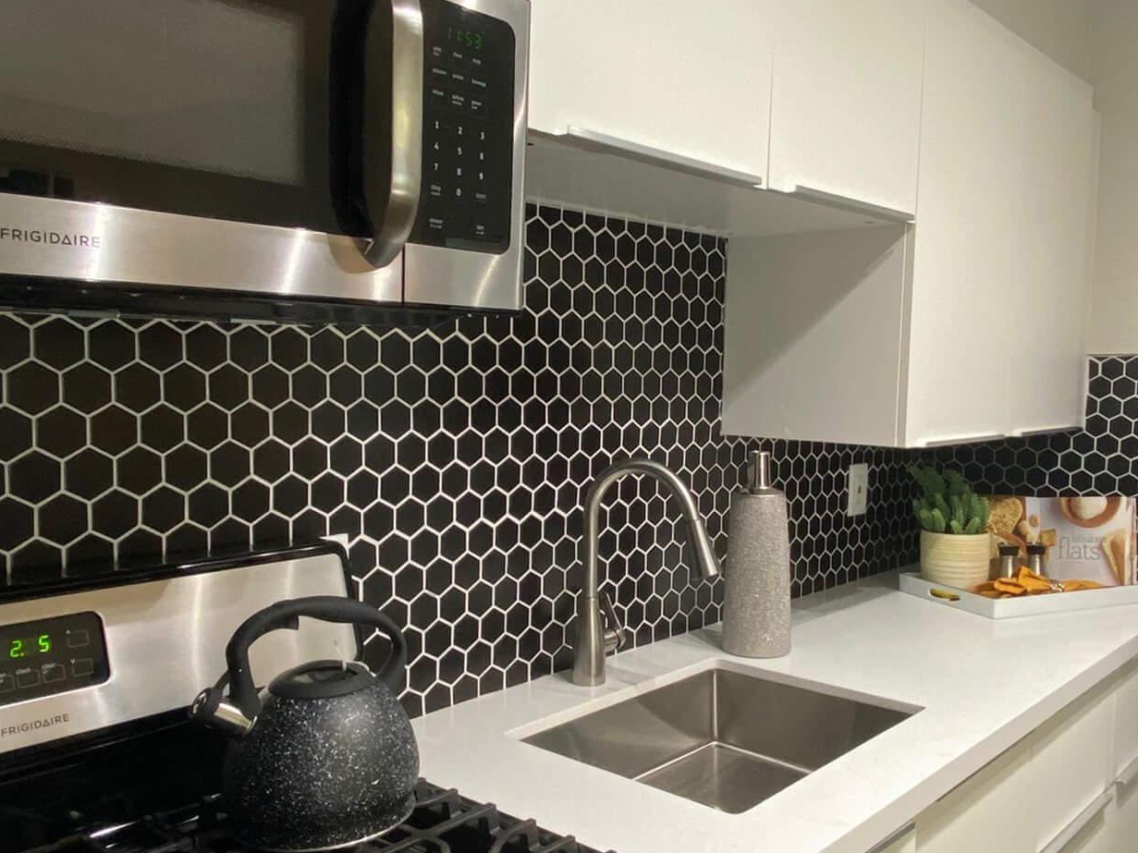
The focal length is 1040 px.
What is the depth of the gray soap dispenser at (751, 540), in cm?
167.2
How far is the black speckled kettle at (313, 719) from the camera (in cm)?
91.9
